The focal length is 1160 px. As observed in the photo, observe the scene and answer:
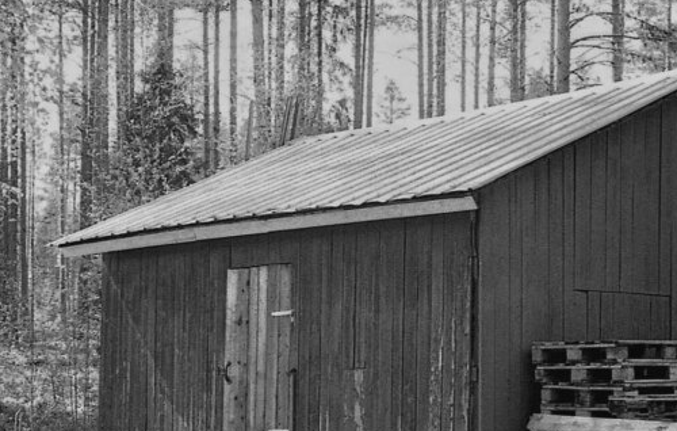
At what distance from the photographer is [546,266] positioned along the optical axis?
1076 centimetres

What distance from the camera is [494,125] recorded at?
41.8ft

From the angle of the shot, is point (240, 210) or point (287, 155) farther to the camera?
point (287, 155)

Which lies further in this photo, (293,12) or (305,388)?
(293,12)

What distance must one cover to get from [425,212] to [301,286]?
7.00 ft

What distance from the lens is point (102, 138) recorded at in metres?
25.4

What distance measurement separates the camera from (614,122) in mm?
11148

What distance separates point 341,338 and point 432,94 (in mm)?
22976

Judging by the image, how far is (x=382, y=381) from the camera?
10.9 metres

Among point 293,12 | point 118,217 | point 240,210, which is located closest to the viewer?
point 240,210

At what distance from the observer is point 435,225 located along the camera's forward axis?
10.6 meters

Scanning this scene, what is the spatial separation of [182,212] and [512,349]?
479 cm

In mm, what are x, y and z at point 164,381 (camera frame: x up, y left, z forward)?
(-1918, 2011, 13327)

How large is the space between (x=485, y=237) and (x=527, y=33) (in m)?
21.2

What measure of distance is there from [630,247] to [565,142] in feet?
5.70

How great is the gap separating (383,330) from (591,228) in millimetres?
2236

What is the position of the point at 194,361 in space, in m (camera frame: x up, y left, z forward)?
(-1.64, 1.62, 12.97)

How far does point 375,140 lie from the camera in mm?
14374

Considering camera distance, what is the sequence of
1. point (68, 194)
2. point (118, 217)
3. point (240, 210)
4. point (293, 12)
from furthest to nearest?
point (68, 194) > point (293, 12) > point (118, 217) > point (240, 210)

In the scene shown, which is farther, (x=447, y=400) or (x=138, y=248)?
(x=138, y=248)

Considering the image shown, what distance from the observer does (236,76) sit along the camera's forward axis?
31.3 m

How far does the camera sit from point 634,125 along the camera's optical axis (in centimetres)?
1174

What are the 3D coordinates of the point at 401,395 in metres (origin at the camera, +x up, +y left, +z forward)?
(-1.67, -0.58, 10.68)
